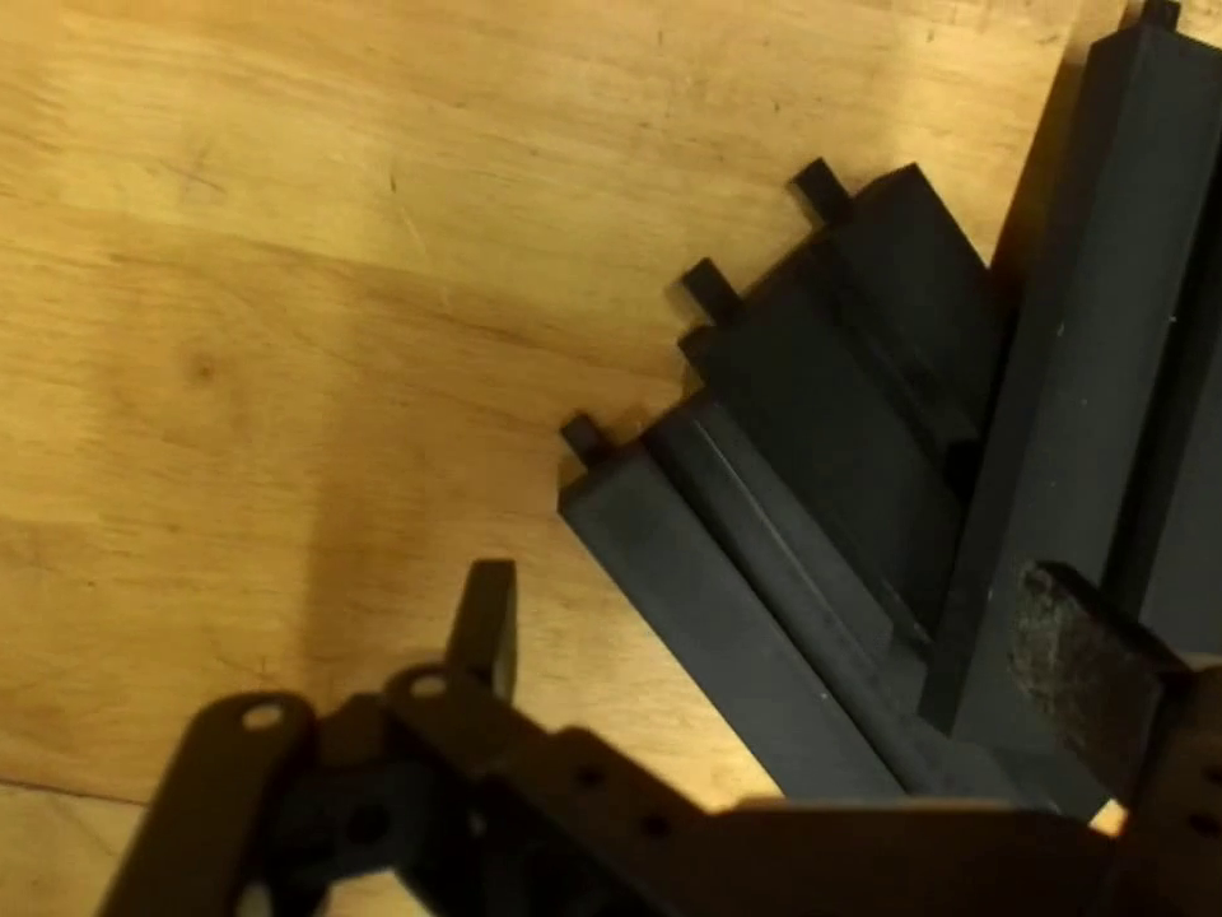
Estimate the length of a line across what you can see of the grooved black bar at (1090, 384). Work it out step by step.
Actual span ~ 3.0 cm
Edge pixels: (1007, 362), (1148, 400)
Apparent span = sqrt((1148 - 1007)**2 + (400 - 362)**2) = 146 px
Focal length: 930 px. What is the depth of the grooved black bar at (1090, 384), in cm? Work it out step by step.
Depth = focal length * actual span / apparent span = 930 * 3.0 / 146 = 19.1 cm
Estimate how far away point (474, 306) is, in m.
0.221
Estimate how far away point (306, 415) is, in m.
0.226
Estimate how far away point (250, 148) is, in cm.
21.0
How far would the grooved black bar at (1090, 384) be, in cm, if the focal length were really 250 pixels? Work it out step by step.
Depth = focal length * actual span / apparent span = 250 * 3.0 / 146 = 5.1 cm
